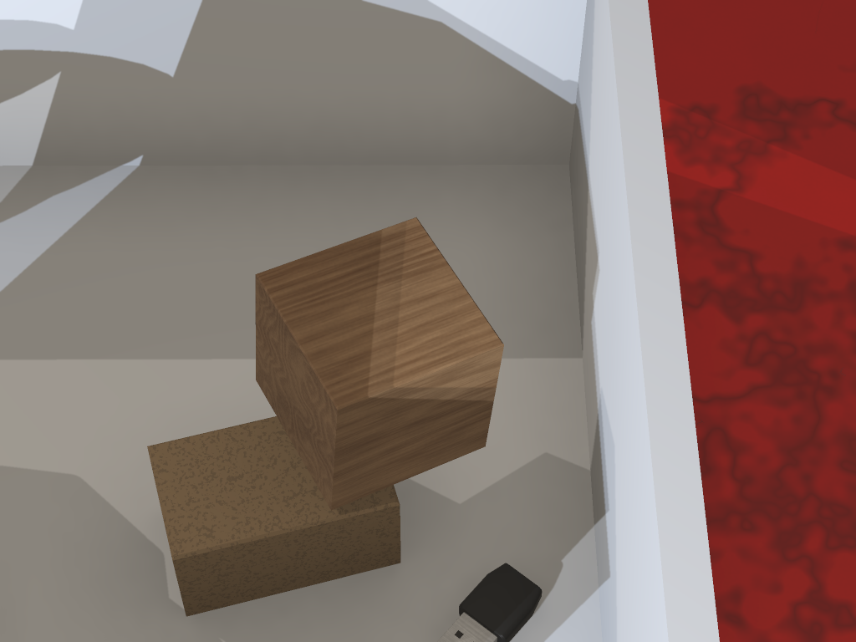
<question>Estimate the camera's range to the box near (261, 518). In inches, please.</question>
<answer>18.4 in.</answer>
<question>am i right that point (433, 472) is further from camera than point (283, 308)</question>
<answer>Yes.</answer>
<question>Give the 3D distance separating the cube near (375, 360) and the box near (261, 518). In inches, please.</question>
<answer>2.4 in.</answer>
<question>Work out how far the cube near (375, 360) is from the camera's viewpoint. In inches, please.</question>
<answer>17.3 in.</answer>
